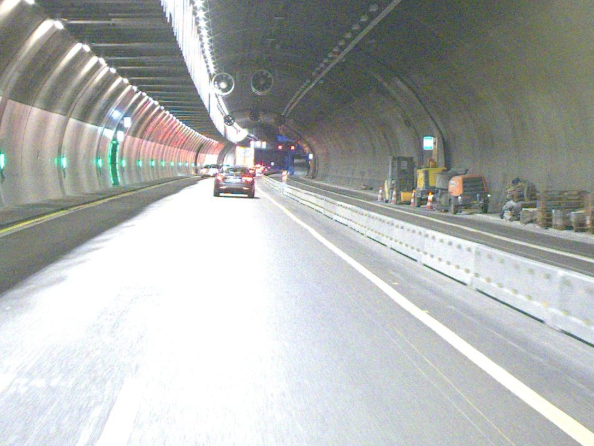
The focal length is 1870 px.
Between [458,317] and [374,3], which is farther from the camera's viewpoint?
[374,3]

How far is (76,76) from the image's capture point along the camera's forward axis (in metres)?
60.1

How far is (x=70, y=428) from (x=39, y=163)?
155 ft

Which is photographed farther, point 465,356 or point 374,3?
point 374,3

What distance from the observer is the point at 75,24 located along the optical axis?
48629 millimetres

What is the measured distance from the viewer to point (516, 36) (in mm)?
58837

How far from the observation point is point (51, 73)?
54.1m

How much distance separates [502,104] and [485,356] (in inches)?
2304

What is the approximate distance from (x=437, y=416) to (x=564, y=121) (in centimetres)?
5003

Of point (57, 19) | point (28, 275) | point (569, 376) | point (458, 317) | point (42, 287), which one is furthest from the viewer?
point (57, 19)

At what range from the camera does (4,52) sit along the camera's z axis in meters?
43.4

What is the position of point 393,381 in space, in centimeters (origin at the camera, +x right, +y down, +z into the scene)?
(67, 110, 1306)

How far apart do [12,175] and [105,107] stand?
2660 cm

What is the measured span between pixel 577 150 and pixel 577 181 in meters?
1.01

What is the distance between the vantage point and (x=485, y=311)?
1996 centimetres

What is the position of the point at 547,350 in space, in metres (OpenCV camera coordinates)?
(2.09, 1.06, 15.75)

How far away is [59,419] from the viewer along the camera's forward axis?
35.7 ft

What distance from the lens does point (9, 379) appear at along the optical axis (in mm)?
12853

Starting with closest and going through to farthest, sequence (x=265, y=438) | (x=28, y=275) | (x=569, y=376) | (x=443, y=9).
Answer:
(x=265, y=438), (x=569, y=376), (x=28, y=275), (x=443, y=9)

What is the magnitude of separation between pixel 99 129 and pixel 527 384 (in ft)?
220

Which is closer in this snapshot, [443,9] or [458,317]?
[458,317]

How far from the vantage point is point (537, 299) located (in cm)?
1970

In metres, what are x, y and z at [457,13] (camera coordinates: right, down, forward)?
(5.43, -7.02, 63.12)
